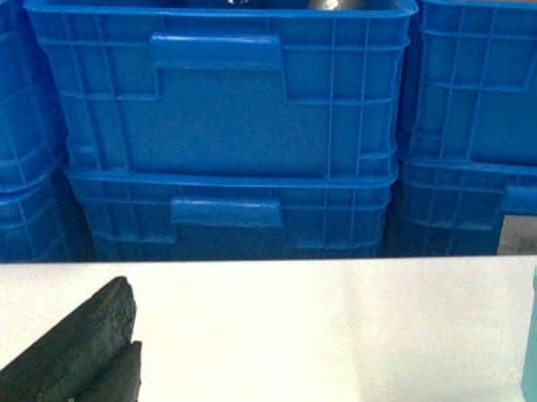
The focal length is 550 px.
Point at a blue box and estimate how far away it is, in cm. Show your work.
Pixel: (176, 84)
Edges: (43, 47), (401, 57)
Size in the image = √((401 - 43)² + (57 - 47)²) = 358 px
True size ≈ 29.1 cm
Depth = focal length · true size / size in the image = 550 · 29.1 / 358 = 44.7 cm
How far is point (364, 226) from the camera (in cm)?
53.2
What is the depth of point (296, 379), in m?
0.39
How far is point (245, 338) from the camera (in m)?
0.42
